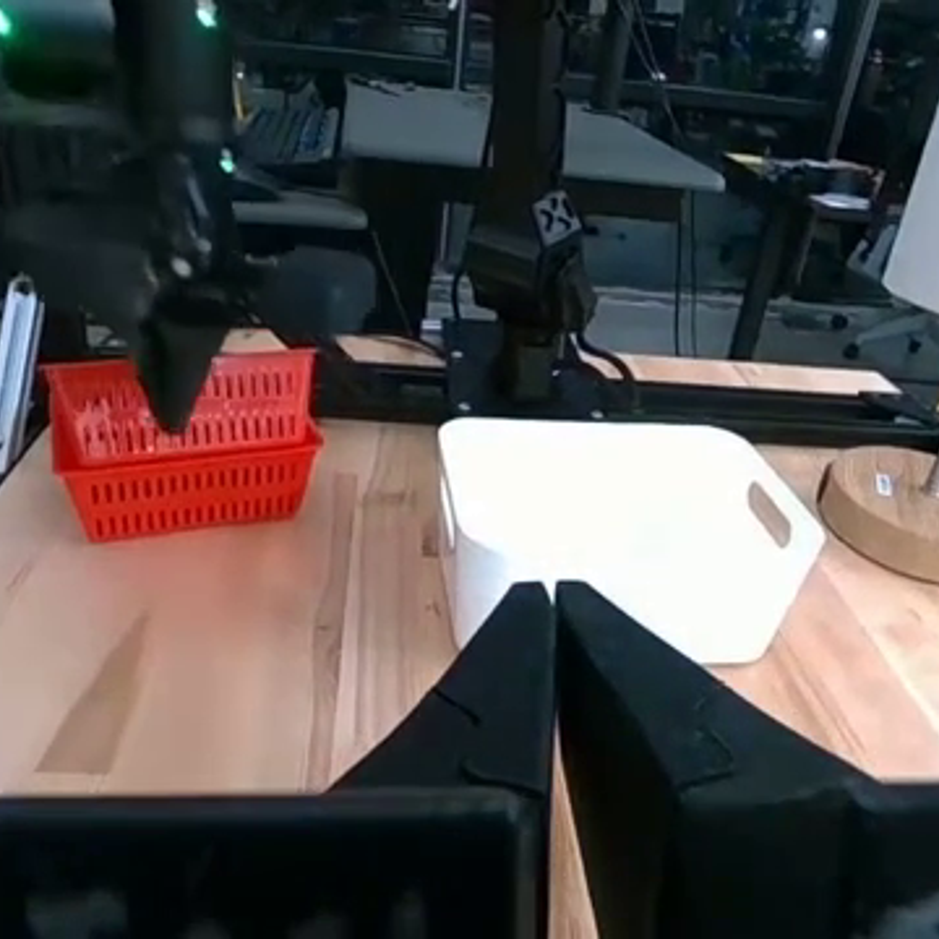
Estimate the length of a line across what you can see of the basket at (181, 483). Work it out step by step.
Actual size ≈ 15.8 cm
Opposite edges: (55, 455), (320, 435)
Apparent size = √((320 - 55)² + (455 - 435)²) = 266 px
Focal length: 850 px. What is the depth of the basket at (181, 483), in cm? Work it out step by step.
Depth = focal length · actual size / apparent size = 850 · 15.8 / 266 = 50.5 cm
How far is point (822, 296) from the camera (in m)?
3.644
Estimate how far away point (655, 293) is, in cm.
354.7
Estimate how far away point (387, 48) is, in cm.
328.6
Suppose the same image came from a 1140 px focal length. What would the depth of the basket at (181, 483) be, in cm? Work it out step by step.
Depth = focal length · actual size / apparent size = 1140 · 15.8 / 266 = 67.7 cm
